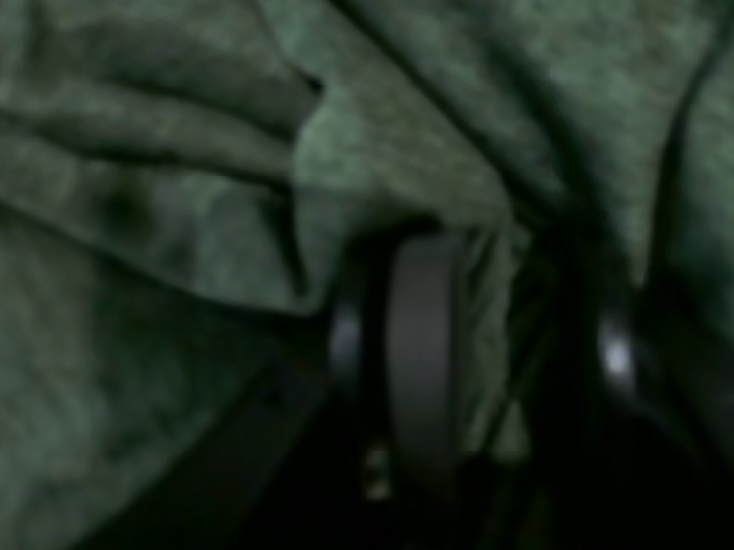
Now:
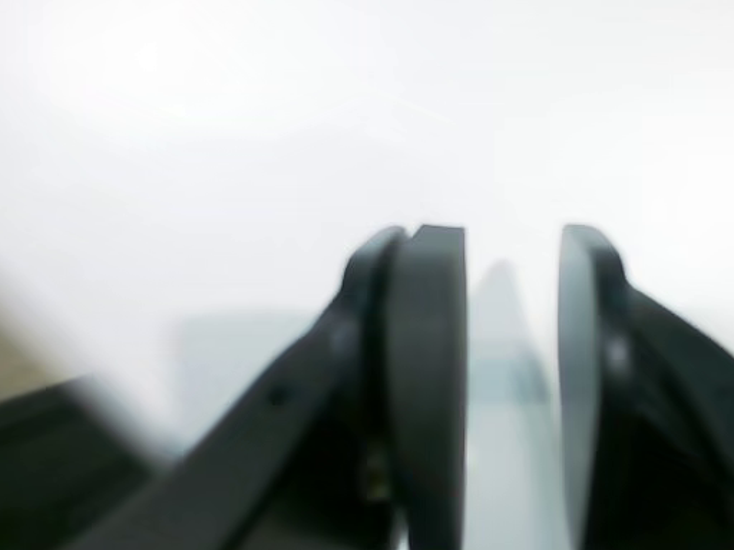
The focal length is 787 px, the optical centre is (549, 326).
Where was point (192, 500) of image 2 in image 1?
on the gripper
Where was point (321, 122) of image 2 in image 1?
out of view
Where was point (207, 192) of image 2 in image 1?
out of view
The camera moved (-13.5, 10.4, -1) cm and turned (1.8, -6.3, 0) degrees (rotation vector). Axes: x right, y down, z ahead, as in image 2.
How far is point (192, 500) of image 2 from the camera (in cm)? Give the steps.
Match in image 1: it moves with the camera, so can't triangulate
Depth ≈ 6.7 cm
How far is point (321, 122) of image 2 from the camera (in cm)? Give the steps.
Match in image 1: out of view, so can't triangulate
Depth ≈ 15.2 cm
